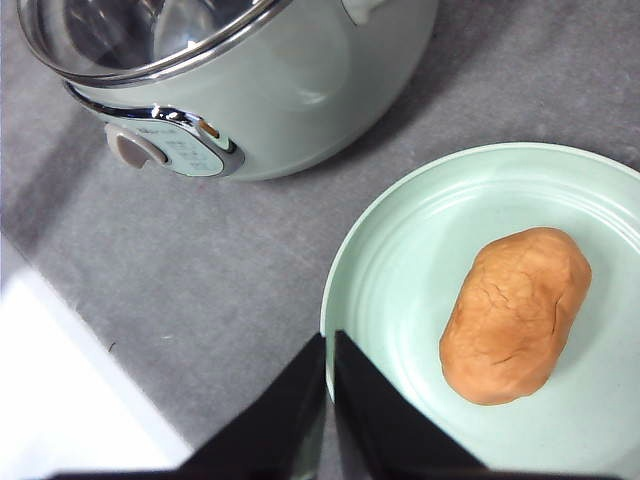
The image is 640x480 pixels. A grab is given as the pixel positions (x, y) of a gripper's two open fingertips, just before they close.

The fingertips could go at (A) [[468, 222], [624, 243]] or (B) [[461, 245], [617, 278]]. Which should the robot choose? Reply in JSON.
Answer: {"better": "B", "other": "slips"}

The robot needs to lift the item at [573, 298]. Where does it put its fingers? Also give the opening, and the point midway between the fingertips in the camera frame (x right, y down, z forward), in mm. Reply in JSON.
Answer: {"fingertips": [[443, 286], [590, 351]], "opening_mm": 72, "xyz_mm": [91, 38, 225]}

